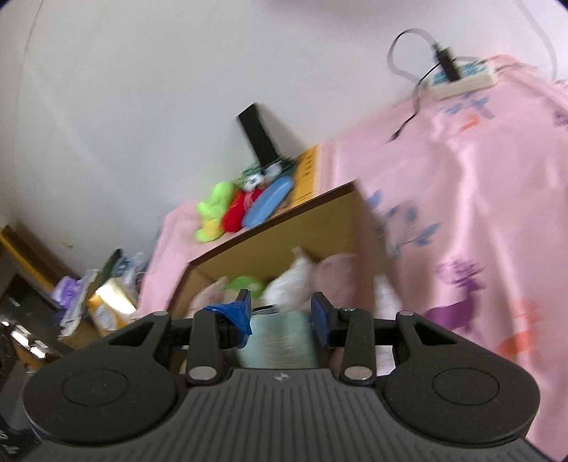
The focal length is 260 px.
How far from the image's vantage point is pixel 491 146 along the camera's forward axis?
0.281 m

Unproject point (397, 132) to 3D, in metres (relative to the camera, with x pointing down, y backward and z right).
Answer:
(-0.199, -0.470, 0.227)

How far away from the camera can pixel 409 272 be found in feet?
0.894

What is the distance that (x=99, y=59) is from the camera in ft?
1.739

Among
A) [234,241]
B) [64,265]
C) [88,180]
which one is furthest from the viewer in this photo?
[64,265]

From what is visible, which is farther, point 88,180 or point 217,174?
point 88,180

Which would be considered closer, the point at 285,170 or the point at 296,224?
the point at 296,224

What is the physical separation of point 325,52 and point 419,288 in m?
0.535

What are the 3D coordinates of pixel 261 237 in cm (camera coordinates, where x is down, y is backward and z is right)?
(0.9, -35.4, -2.9)

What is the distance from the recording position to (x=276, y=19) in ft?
1.499

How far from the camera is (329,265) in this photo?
28.3 centimetres

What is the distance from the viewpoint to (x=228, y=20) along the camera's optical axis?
0.465 metres

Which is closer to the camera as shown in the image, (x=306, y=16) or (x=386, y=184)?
(x=386, y=184)

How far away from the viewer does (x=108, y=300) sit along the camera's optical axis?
733mm

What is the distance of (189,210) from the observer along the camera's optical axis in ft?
2.843

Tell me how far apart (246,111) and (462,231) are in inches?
22.27

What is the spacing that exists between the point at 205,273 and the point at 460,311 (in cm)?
38.3

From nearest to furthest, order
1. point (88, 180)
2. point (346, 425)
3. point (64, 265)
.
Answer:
point (346, 425) < point (88, 180) < point (64, 265)

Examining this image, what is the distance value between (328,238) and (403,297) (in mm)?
118

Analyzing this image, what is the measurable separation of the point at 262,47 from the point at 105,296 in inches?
34.80

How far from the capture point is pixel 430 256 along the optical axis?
261mm

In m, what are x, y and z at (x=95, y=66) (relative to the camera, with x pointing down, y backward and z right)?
(-0.513, -0.546, -0.588)

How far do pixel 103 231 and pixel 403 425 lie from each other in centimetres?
140.9
